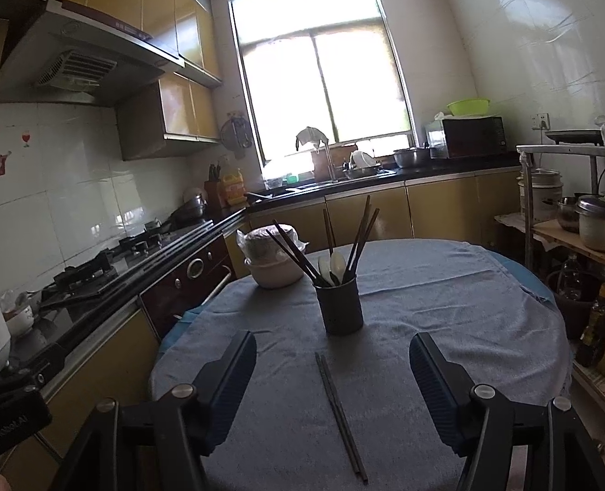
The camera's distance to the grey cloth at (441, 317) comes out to 456 millimeters.
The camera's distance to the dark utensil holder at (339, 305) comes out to 476 millimeters.
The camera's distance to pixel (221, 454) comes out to 287 millimeters.
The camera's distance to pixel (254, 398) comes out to 386 millimeters.
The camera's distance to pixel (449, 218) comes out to 1376 millimeters.
